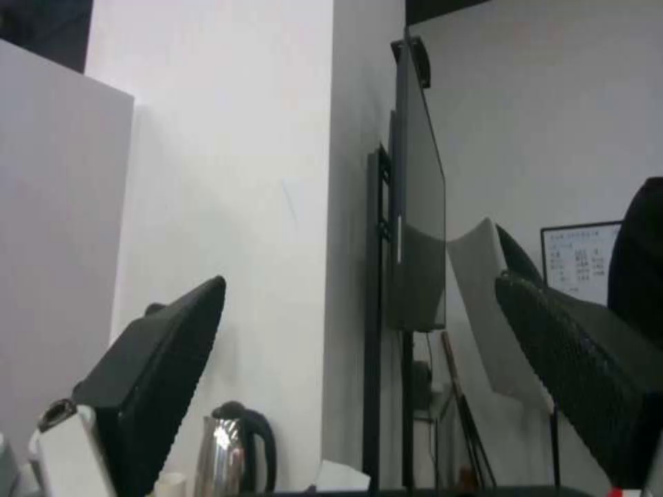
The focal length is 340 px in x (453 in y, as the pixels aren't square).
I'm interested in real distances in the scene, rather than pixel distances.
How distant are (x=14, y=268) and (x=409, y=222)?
47.13 inches

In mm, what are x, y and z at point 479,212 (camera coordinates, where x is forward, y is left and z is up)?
(2831, -1242, 241)

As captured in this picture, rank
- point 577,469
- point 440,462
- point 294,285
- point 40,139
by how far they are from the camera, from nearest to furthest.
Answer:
point 294,285 → point 40,139 → point 440,462 → point 577,469

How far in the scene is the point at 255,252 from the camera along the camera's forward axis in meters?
1.010

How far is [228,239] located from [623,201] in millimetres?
2790

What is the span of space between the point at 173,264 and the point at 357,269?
0.625 meters

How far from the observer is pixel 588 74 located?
8.530 feet

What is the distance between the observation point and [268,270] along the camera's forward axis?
3.229 ft

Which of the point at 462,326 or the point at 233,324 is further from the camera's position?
the point at 462,326

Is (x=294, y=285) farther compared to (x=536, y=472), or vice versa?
(x=536, y=472)

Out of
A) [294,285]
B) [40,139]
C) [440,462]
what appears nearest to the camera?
[294,285]

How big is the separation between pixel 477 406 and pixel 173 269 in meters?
2.693

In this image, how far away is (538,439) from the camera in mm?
2685

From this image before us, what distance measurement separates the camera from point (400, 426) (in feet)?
4.654

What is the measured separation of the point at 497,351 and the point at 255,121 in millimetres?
1498

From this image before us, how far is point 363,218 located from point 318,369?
436 mm

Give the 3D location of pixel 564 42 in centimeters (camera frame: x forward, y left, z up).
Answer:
(269.9, -188.3, 127.0)

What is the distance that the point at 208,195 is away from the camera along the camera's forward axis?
111.2 cm

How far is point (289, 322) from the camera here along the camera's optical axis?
938 millimetres

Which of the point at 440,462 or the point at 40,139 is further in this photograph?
the point at 440,462

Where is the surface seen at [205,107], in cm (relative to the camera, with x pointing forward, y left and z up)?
(116.5, 44.5, 37.5)

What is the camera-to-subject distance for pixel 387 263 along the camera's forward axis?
103.3 centimetres

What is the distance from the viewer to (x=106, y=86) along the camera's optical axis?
4.057 ft
